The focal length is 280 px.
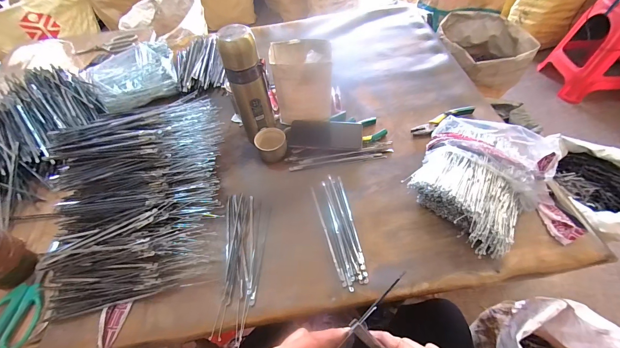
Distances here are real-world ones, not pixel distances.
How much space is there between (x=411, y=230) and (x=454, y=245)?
69 mm

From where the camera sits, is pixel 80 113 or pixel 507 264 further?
pixel 80 113

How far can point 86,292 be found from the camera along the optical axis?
42.9 centimetres

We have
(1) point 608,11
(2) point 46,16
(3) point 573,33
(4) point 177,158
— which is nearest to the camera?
(4) point 177,158

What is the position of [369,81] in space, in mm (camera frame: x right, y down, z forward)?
(155, -242, 720)

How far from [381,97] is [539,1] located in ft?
5.42

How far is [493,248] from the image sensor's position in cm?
41.7

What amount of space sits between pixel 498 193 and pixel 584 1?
1808 millimetres

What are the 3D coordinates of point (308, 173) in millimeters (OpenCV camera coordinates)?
(-3, 0, 558)

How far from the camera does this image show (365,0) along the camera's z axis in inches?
80.51

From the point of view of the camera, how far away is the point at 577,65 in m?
1.45

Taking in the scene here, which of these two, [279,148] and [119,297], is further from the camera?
[279,148]

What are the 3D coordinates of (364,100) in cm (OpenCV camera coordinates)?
(13.2, -17.9, 67.4)

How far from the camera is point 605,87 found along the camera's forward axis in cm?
154.4

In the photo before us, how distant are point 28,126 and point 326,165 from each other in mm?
641

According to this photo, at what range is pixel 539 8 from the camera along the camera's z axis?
159.1cm

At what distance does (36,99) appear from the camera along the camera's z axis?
2.053ft

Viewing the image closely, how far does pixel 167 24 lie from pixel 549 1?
6.611 feet

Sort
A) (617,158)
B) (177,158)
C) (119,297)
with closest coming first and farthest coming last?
(119,297) < (177,158) < (617,158)

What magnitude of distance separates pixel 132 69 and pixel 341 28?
23.64 inches

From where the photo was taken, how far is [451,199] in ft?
1.41

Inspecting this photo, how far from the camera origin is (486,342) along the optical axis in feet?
1.82

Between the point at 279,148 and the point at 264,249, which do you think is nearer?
the point at 264,249
